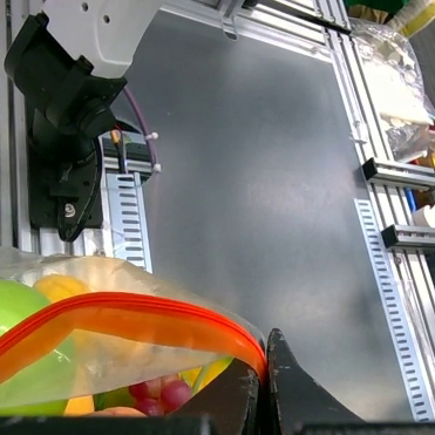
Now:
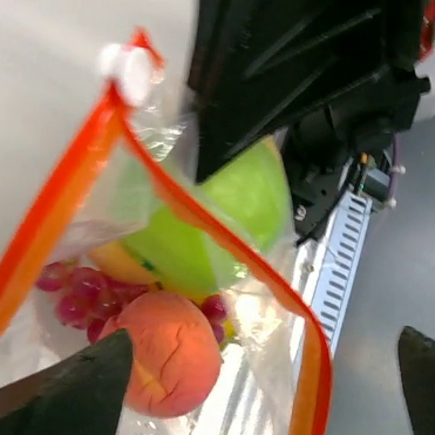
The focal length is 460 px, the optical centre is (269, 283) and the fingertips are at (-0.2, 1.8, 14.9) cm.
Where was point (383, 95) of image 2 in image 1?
[70, 85]
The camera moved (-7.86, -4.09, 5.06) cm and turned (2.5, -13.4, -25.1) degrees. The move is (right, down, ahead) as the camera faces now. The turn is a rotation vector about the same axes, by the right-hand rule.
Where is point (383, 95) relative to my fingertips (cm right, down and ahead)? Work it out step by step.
Match in image 1: (70, 85)
Lens distortion: small
With the camera's turn undone = (70, 85) rotated by (-2.5, 13.4, 25.1) degrees = (277, 78)
Parallax in x = 277 - 383 = -106 px
Pixels from centre = 277 - 269 = 8 px
Depth = (focal length * move right - pixels from centre * move ahead) / parallax = (460 * (-7.86) - 8 * 5.06) / (-106) = (-3615.6 - 40.48) / (-106) = -3656.08 / (-106) = 34.5 cm
Right of the camera ≈ 8.7 cm
Down from the camera ≈ -14.2 cm
From the fingertips = (right, down, depth) - fingertips = (8.7, -14.2, 34.5) - (-0.2, 1.8, 14.9) = (8.9, -16.0, 19.6) cm
Between the fingers? no
